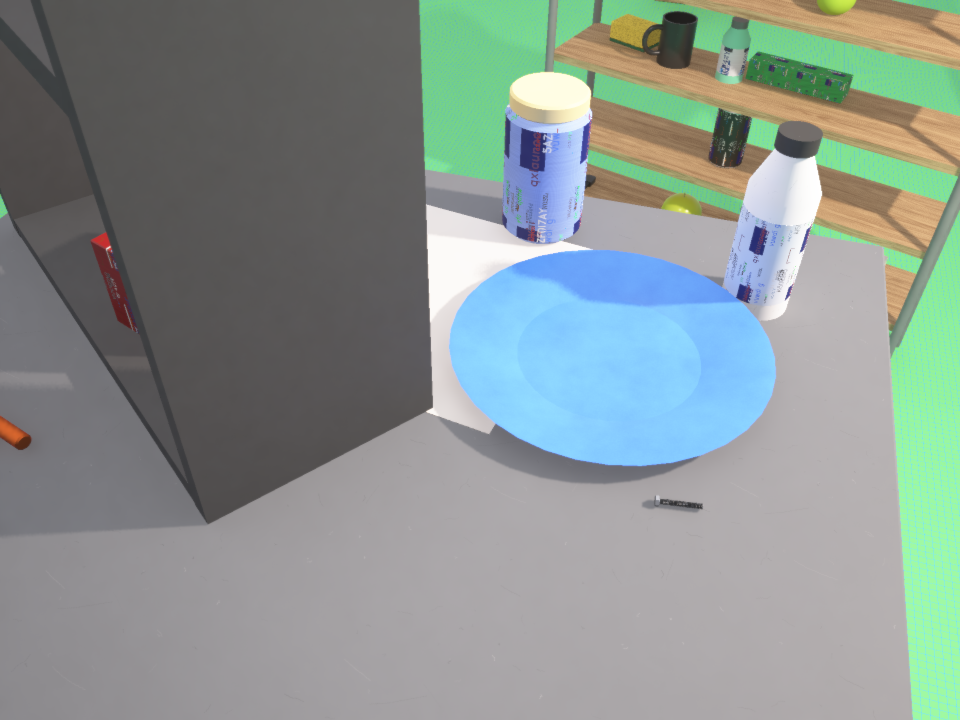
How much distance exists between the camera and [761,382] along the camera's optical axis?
617mm

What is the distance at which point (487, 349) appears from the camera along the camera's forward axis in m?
0.645

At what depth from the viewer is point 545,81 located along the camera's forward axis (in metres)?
0.709

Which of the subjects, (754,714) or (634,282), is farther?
(634,282)

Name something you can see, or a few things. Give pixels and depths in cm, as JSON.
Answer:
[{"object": "bottle", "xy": [776, 222], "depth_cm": 63.2}, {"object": "jar", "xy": [545, 157], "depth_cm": 70.1}]

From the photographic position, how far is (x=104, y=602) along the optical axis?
0.499 meters

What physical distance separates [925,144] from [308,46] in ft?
4.495

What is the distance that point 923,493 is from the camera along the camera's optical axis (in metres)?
1.575

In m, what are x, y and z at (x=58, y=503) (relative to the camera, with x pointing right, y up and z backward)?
(-0.263, -0.090, -0.550)

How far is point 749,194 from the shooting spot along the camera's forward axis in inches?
25.19

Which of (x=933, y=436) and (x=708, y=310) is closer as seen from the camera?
(x=708, y=310)

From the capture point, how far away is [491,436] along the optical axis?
0.597 m

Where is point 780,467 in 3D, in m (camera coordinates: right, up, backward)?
(0.198, -0.071, -0.579)

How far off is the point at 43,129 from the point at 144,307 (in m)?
0.394

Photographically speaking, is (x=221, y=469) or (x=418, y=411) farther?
(x=418, y=411)

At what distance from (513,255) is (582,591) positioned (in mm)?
331

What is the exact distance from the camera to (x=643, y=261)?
0.721 metres

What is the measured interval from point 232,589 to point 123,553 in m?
0.074
